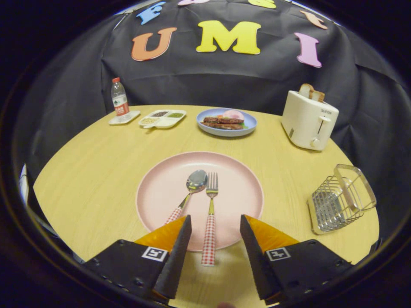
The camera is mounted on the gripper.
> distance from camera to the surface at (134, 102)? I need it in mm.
Estimated at 779 millimeters.
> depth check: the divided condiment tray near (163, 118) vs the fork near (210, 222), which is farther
The divided condiment tray sits farther back.
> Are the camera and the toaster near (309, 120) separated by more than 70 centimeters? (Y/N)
N
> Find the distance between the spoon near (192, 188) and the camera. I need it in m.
The camera is 0.224 meters from the spoon near (192, 188).
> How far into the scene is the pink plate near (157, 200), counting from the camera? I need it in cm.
I'd say 20.5 centimeters.
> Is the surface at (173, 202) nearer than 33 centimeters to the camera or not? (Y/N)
Y
